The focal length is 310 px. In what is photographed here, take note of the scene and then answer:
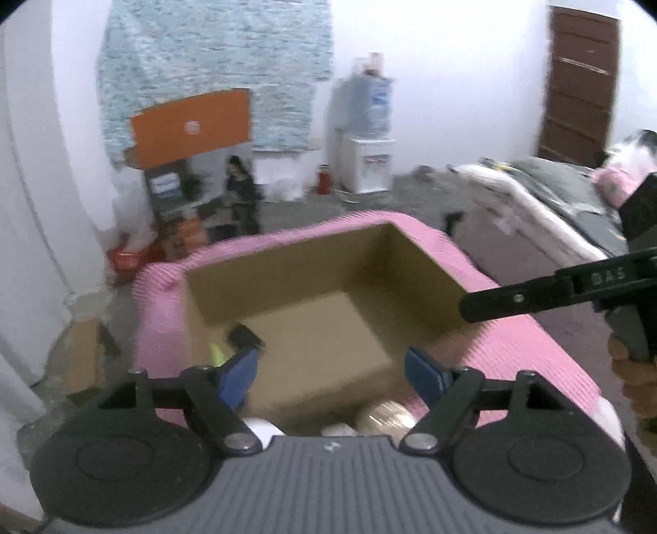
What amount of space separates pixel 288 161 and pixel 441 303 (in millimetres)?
1743

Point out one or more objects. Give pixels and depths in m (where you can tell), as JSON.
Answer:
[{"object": "bed", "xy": [546, 205]}, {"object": "black fob", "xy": [242, 334], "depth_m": 0.418}, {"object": "open cardboard box", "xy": [427, 267], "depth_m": 0.402}, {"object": "printed carton", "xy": [201, 196], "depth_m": 1.131}, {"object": "water dispenser", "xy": [367, 135]}, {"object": "pink cloth", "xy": [525, 344], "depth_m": 0.415}]

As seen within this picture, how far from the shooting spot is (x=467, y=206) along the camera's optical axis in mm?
874

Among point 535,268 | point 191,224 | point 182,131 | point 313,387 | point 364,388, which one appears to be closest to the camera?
point 364,388

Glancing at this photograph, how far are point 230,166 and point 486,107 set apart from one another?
2.244 metres

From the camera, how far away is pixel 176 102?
2.798ft

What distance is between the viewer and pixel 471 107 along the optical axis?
6.705 feet

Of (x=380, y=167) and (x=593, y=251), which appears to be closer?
(x=593, y=251)

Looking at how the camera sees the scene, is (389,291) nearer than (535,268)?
Yes

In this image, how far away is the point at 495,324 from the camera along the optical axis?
450 mm

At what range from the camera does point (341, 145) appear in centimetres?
189.6

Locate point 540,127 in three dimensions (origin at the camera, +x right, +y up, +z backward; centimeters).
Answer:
(224.0, 163.1, -240.2)

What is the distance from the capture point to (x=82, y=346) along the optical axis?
744 mm

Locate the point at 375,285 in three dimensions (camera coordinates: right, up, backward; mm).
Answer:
(76, -9, -522)

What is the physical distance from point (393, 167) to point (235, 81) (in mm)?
1295

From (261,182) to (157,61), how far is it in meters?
1.060

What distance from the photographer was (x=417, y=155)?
7.154ft

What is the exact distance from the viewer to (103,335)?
2.776 feet
